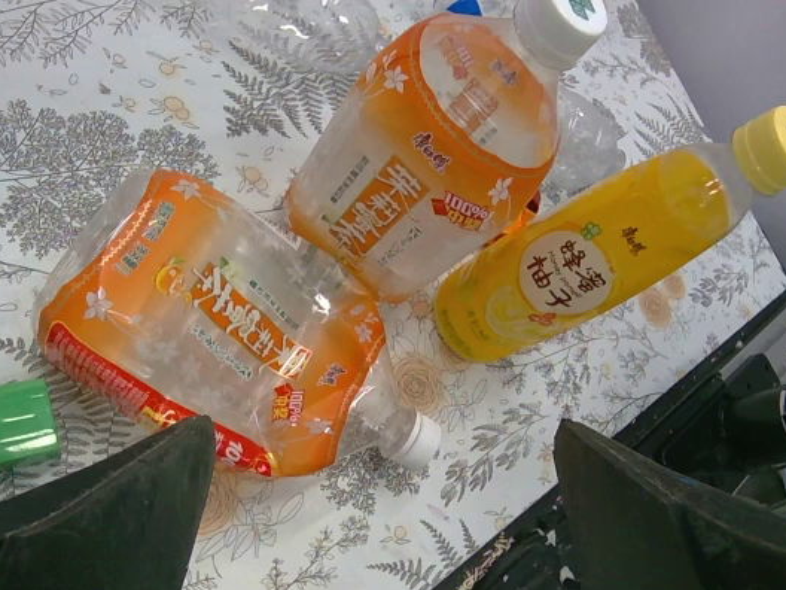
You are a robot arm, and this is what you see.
Does moving the yellow cap at (x=777, y=145) a short way to the right in the image take it farther from the white cap at (x=558, y=30)?
yes
Pushing it toward the image centre, which direction does the white cap at (x=558, y=30) go: right or left?
left
Suppose a straight sweep across the picture passes the yellow cap at (x=777, y=145) and then the yellow bottle at (x=558, y=271). Does it end on the left or right side?
left
For a loop over y counting up from 0 in top-left-origin pixel coordinates, which is reached first, the white cap at (x=558, y=30) or the yellow cap at (x=777, y=145)?
the white cap
A graduated filter darkens the photo progressively toward its top edge. Which of the yellow bottle at (x=558, y=271) or the white cap at (x=558, y=30) gets darkened more?
the white cap
